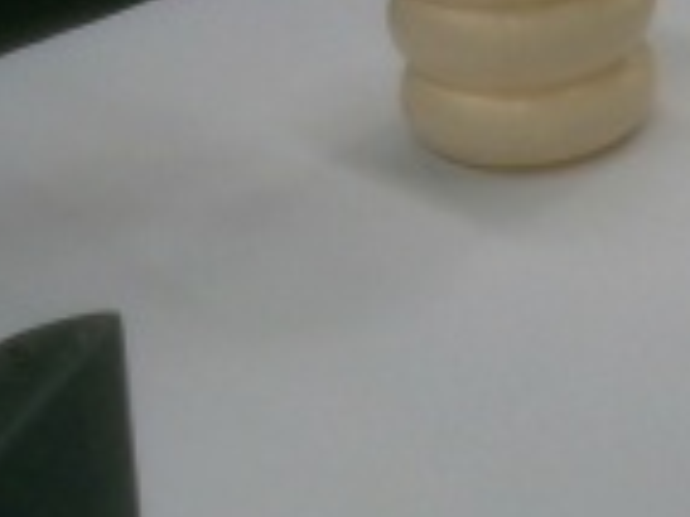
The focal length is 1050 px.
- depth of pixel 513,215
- ~37.4 centimetres
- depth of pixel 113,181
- ~45.0 centimetres
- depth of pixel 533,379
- ~29.7 centimetres
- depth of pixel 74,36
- ~61.6 centimetres
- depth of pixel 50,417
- ~8.3 centimetres
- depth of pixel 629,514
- ~24.8 centimetres
